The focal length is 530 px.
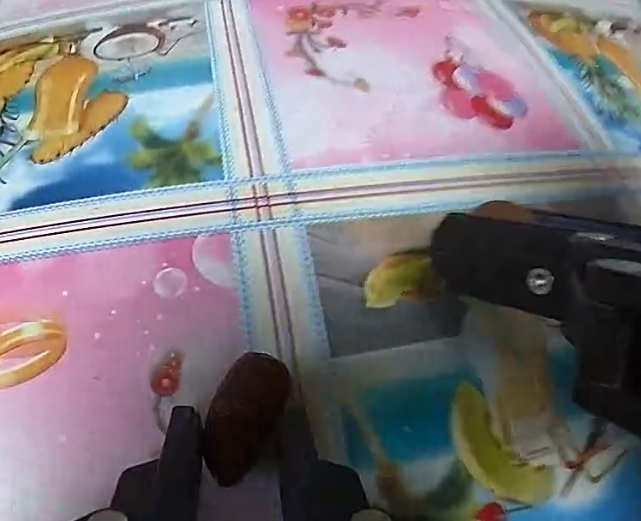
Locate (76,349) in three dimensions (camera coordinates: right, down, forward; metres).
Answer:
(-0.069, 0.025, 0.137)

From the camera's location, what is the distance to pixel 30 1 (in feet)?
0.797

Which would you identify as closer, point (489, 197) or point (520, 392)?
point (520, 392)

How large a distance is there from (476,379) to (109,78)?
183 mm

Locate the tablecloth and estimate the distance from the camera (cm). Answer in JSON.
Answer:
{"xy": [39, 434], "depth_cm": 12.2}

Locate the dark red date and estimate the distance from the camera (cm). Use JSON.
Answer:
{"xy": [247, 428], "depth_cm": 11.3}

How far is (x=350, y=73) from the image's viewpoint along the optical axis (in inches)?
8.35

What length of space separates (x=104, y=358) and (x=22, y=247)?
0.172ft

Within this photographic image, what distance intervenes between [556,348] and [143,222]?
0.136 meters

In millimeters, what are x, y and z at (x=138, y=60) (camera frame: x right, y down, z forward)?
(-77, -89, 211)

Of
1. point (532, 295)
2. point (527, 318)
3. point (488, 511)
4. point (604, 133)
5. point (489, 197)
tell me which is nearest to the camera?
point (532, 295)

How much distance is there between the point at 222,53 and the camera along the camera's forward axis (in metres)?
0.215

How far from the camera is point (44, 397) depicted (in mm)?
128

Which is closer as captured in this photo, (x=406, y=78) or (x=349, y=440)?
(x=349, y=440)

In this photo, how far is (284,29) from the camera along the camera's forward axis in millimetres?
228

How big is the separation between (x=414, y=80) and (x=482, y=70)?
37mm

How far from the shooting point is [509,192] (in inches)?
7.14

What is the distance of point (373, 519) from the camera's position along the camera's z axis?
0.260 feet

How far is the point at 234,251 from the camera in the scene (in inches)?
6.25
